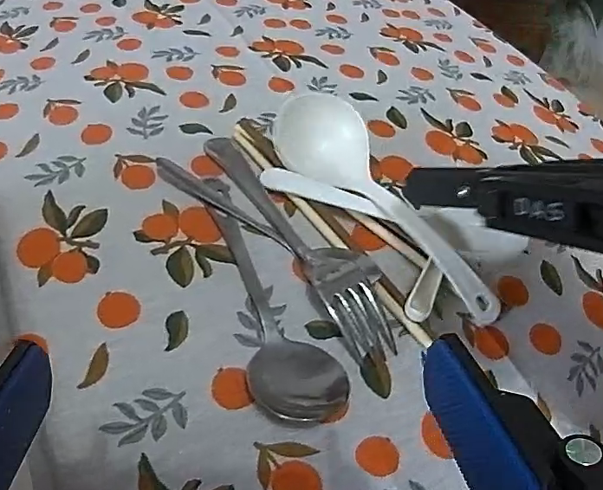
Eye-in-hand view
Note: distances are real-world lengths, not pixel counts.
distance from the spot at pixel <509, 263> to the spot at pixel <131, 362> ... 22.1 cm
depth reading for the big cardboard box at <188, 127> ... no big cardboard box in view
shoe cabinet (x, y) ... not found
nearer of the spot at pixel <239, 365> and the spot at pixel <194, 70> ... the spot at pixel <239, 365>
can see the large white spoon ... yes
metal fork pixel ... <347, 295>
